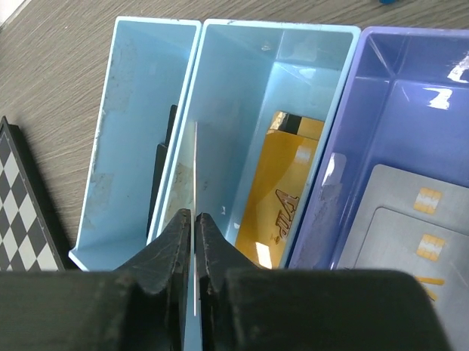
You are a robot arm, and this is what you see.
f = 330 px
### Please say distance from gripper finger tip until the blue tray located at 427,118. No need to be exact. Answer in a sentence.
The blue tray located at 427,118 lies roughly 125 mm from the fingertips.

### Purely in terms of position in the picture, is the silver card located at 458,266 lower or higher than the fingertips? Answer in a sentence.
The silver card located at 458,266 is lower in the picture.

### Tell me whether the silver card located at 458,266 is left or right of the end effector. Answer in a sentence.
To bring the tool in line with the silver card located at 458,266, nudge it right.

